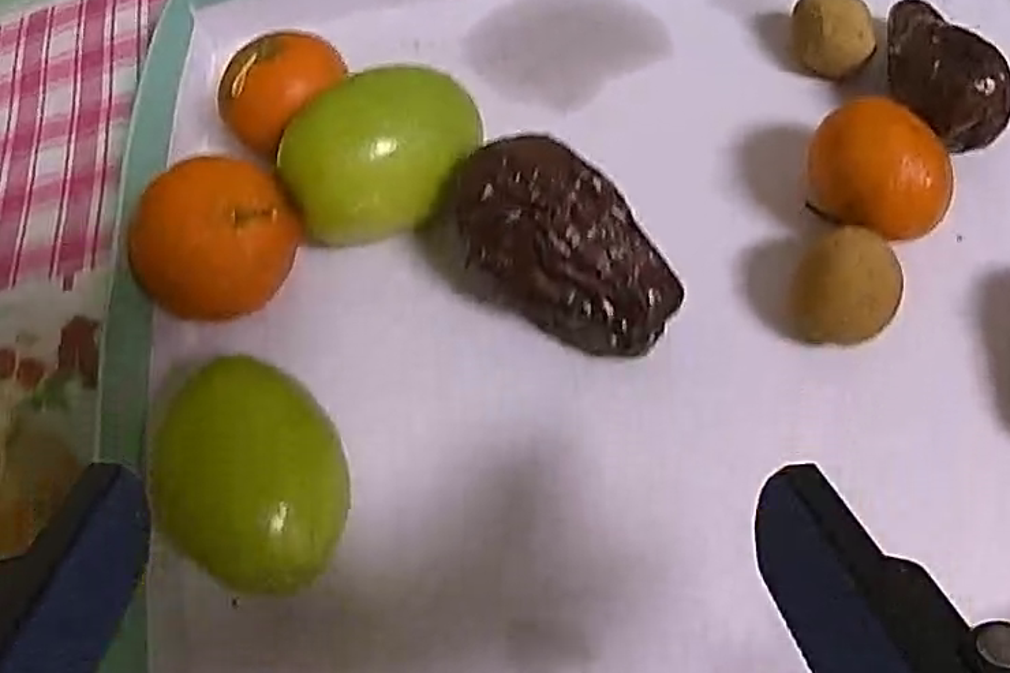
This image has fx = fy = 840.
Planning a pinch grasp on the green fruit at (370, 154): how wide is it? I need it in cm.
4.6
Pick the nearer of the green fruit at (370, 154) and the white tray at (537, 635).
white tray
